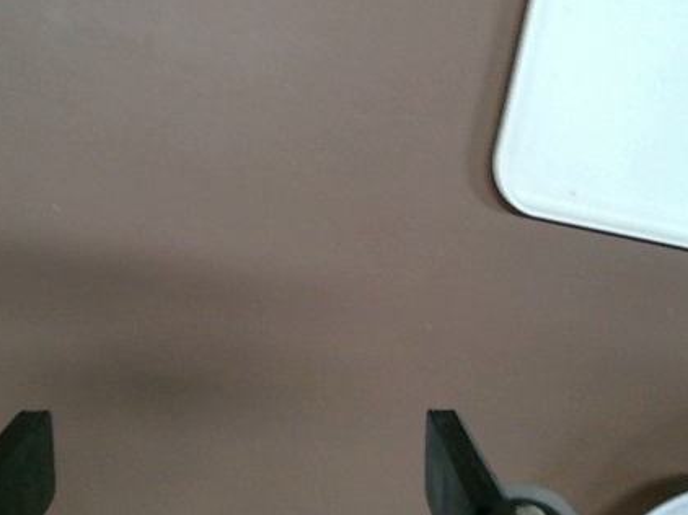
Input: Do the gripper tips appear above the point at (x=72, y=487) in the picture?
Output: Yes.
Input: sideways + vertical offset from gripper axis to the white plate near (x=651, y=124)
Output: Move the gripper 25.7 cm to the right and 8.0 cm up.
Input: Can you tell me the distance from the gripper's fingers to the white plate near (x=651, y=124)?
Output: It measures 37.6 cm.
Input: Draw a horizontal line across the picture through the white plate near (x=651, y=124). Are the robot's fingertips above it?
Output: No.
